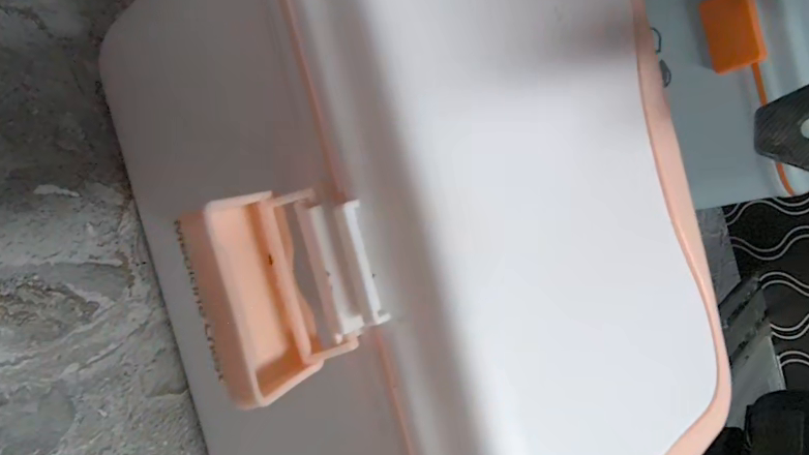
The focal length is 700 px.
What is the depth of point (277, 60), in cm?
18.7
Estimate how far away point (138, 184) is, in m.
0.261
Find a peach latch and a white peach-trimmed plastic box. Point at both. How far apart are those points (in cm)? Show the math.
Peach latch: at (275, 332), depth ~ 16.7 cm
White peach-trimmed plastic box: at (385, 90), depth ~ 17.2 cm
Difference in the image plane ~ 6.1 cm
Depth difference = 17.2 - 16.7 = 0.5 cm
Straight-line distance = sqrt(difference in the image plane**2 + depth difference**2) = sqrt(6.1**2 + 0.5**2) = 6.1 cm
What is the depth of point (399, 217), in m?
0.176
